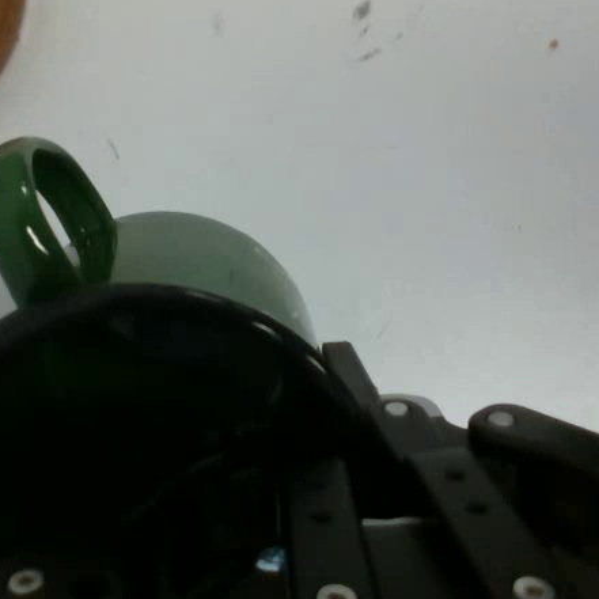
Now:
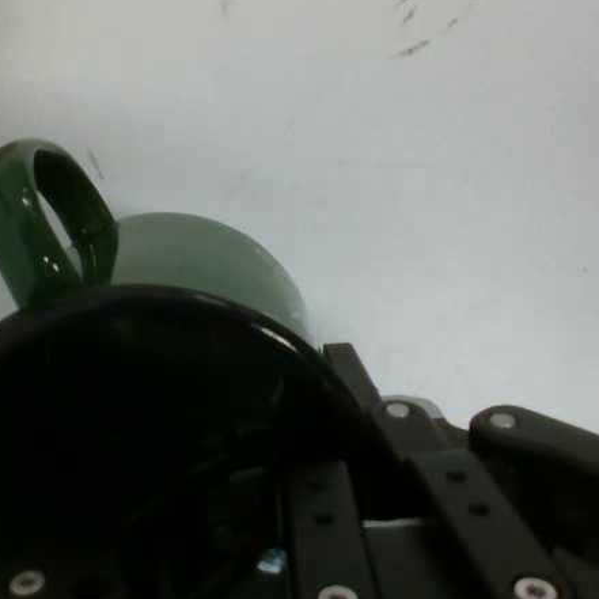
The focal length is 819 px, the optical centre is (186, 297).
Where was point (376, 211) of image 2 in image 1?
[343, 182]
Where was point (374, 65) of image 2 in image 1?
[337, 68]
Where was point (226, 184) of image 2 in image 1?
[219, 161]
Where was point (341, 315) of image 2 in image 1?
[317, 268]
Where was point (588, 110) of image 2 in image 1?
[513, 101]
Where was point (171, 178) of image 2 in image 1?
[175, 157]
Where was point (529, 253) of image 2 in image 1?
[471, 215]
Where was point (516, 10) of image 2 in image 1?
[449, 25]
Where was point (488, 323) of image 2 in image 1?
[440, 273]
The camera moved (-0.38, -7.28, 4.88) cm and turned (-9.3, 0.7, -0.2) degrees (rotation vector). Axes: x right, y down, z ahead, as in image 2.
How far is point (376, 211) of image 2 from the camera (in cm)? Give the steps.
In image 1: (343, 182)
Lens distortion: small
Without the rotation = (343, 182) rotated by (9.3, -0.7, 0.2) degrees = (339, 43)
Shift in y = 43 − 211 = -168 px
Pixels from centre = 43 − 297 = -254 px
Depth = (focal length × move down − pixels from centre × move ahead) ÷ shift = (819 × (-7.28) − (-254) × 4.88) ÷ (-168) = (-5962.32 − (-1239.52)) ÷ (-168) = -4722.8 ÷ (-168) = 28.1 cm
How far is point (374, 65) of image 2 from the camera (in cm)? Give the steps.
In image 1: (337, 68)
Lens distortion: small
Without the rotation = (337, 68) rotated by (9.3, -0.7, 0.2) degrees = (337, -82)
Shift in y = -82 − 65 = -147 px
Pixels from centre = -82 − 297 = -379 px
Depth = (focal length × move down − pixels from centre × move ahead) ÷ shift = (819 × (-7.28) − (-379) × 4.88) ÷ (-147) = (-5962.32 − (-1849.52)) ÷ (-147) = -4112.8 ÷ (-147) = 28.0 cm
